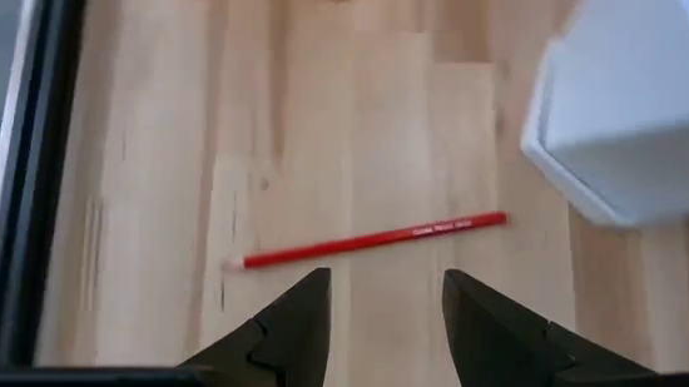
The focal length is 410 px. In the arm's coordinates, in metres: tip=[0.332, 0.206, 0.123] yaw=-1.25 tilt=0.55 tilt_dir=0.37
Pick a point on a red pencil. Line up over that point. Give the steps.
Red pencil: at (489, 219)
Spot straight below the gripper: (383, 296)
Error right in the image ≈ 0.064 m
Error up in the image ≈ 0.045 m
Image right, in the arm's axes = (cos(yaw), sin(yaw)) = (cos(-1.25), sin(-1.25)) = (0.315, -0.949)
Image up, in the arm's axes = (-sin(yaw), cos(yaw)) = (0.949, 0.315)
Move = error right · image right + error up · image up = 0.064 · (0.315, -0.949) + 0.045 · (0.949, 0.315) = (0.063, -0.047) m
New position = tip + move = (0.332, 0.206) + (0.063, -0.047) = (0.395, 0.159) m
Distance to move = √(0.063² + (-0.047)²) = 0.079 m
Lined up before moving (within 0.02 m)? 0.079 ≥ 0.02, so no
